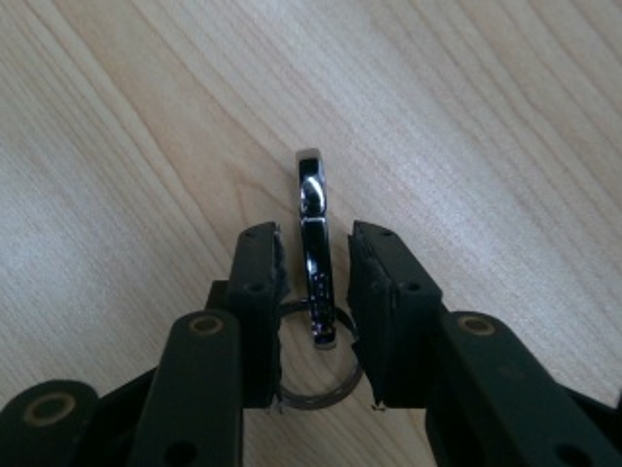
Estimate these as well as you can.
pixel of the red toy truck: Not in frame
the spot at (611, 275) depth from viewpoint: 4.7 inches
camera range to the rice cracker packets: Not in this picture
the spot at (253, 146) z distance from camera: 4.5 inches
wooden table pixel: (63, 195)
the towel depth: Not visible
